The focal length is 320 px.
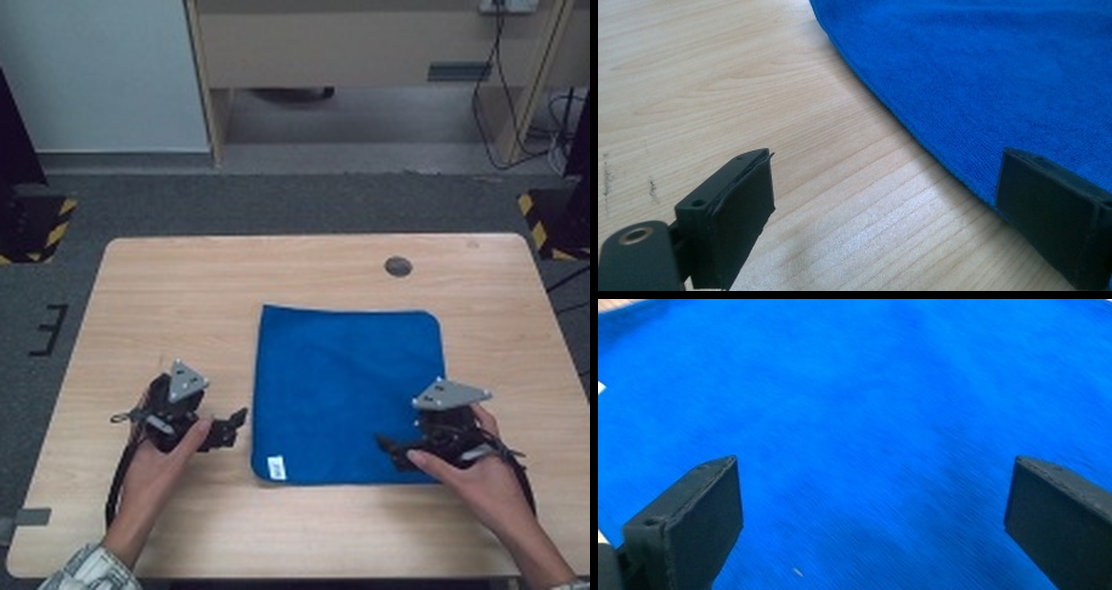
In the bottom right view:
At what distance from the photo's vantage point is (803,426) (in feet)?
0.53

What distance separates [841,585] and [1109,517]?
9.0 centimetres

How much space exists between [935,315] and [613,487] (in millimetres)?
203

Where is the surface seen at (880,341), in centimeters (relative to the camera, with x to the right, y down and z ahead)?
(1.5, -6.2, 19.4)

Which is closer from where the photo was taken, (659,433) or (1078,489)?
(1078,489)

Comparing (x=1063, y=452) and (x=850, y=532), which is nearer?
(x=850, y=532)

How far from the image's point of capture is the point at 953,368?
182mm

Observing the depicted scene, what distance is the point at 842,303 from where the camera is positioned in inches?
8.50

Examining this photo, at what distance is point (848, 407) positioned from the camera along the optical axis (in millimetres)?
169

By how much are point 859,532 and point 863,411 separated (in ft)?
0.21

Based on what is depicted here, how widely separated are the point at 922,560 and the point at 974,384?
100 mm

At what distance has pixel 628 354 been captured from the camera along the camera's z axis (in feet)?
0.62

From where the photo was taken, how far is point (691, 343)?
19.7cm

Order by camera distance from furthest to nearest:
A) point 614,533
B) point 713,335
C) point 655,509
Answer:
point 713,335, point 614,533, point 655,509

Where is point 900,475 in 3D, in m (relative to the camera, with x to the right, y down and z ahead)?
(0.021, 0.015, 0.148)

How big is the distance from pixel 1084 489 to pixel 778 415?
133 millimetres

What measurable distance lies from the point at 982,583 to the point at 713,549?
100 millimetres

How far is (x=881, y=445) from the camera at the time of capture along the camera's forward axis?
15.7cm

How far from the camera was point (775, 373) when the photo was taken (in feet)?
0.60

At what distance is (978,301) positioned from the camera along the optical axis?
8.56 inches

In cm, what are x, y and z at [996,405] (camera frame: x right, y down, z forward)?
(7.4, -2.0, 17.0)

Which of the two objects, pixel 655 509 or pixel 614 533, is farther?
pixel 614 533

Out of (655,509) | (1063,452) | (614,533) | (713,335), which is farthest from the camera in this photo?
(713,335)
